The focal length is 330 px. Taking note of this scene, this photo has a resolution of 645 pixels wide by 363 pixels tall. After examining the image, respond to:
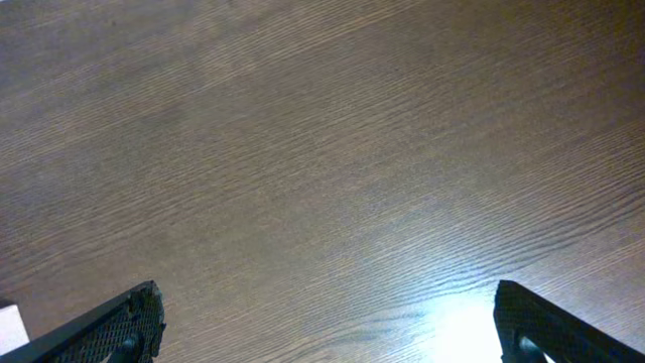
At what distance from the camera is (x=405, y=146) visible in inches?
12.30

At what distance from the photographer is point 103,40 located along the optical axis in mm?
305

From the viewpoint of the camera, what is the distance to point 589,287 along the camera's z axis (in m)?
0.313

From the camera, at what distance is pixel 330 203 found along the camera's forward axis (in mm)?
306

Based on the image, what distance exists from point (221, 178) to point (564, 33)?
370 mm

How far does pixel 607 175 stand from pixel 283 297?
0.337 m

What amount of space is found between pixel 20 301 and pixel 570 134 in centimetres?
53.8

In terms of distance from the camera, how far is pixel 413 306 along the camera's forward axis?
0.304 metres

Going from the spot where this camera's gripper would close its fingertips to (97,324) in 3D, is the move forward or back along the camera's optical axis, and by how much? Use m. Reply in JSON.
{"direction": "back", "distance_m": 0.026}

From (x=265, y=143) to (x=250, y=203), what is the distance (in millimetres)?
57

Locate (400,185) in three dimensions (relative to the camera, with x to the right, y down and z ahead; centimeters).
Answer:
(7.7, 0.5, 31.0)

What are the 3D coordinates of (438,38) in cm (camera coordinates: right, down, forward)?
(11.8, -13.9, 32.0)

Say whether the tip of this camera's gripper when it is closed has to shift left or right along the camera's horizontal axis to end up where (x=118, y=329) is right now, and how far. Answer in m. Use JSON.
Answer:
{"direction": "left", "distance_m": 0.047}

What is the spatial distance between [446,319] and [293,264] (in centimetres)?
15.2

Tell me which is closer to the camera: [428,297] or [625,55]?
[428,297]

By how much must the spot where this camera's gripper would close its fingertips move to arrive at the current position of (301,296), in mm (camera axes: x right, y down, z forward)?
(-16, 72, 205)

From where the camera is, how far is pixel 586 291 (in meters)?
0.312

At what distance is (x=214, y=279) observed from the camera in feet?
0.975

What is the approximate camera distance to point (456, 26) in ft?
1.057

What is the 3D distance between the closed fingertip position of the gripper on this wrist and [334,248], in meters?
0.211

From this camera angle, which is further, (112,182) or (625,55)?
(625,55)

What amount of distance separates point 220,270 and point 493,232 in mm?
259

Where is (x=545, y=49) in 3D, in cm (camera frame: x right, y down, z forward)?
(22.7, -13.1, 32.5)

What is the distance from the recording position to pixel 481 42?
0.322m
